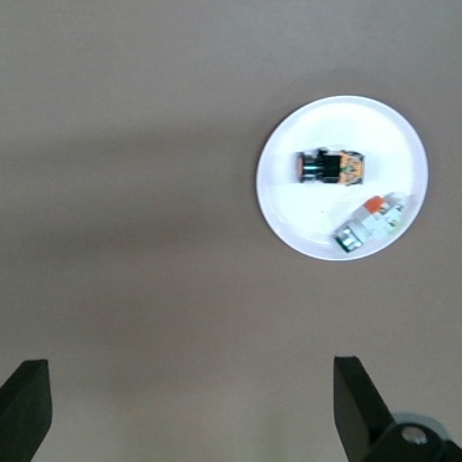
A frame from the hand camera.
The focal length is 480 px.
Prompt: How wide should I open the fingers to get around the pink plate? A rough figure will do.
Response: Somewhere near 19 centimetres.

